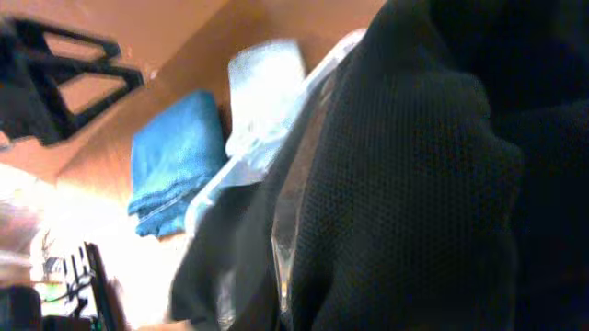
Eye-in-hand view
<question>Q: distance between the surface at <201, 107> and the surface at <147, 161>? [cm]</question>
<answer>I'd say 13.7 cm.</answer>
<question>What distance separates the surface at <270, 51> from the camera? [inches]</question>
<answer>I'd estimate 22.3 in.</answer>
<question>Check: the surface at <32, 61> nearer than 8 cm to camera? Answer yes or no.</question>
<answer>No.</answer>
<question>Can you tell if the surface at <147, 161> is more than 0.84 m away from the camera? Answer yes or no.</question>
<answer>No.</answer>
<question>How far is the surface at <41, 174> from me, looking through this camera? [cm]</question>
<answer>Somewhere near 77.1 cm.</answer>
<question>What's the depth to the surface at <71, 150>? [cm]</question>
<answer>Looks like 78.8 cm.</answer>
